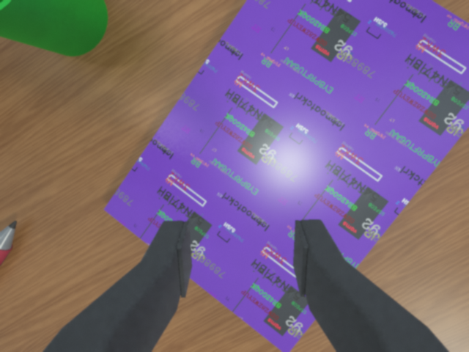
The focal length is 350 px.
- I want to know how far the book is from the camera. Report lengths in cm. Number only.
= 24.2
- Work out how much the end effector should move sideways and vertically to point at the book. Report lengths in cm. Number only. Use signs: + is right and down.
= [+4.1, -1.7]
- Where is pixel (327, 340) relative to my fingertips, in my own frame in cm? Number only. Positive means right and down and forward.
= [+6.2, +11.9, +6.4]
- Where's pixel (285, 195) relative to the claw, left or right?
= right
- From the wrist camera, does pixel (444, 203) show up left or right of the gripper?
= right
